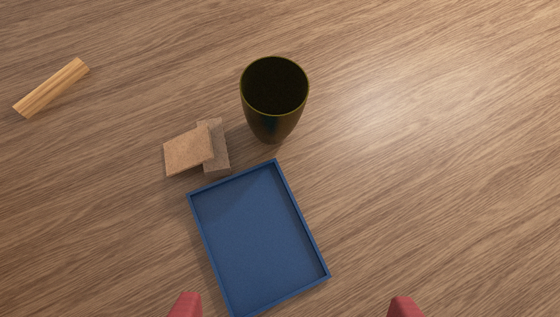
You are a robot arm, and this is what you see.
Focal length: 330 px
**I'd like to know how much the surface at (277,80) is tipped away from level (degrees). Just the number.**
85

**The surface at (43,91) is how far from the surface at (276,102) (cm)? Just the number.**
32.6

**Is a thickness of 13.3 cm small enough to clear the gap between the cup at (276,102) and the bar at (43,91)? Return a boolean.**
True

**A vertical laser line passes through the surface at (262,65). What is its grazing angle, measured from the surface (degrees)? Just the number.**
1

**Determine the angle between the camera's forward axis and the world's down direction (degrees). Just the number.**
21

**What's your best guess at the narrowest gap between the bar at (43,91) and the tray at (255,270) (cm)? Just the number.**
24.8

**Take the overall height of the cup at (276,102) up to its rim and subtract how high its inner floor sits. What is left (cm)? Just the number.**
10.9

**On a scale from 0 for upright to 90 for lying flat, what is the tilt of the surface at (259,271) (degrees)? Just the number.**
90

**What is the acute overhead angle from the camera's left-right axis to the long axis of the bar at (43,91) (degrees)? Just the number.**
51

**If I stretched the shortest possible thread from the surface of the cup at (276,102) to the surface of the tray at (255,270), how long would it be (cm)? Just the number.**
2.0

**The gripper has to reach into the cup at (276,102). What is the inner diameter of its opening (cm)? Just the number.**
7.6

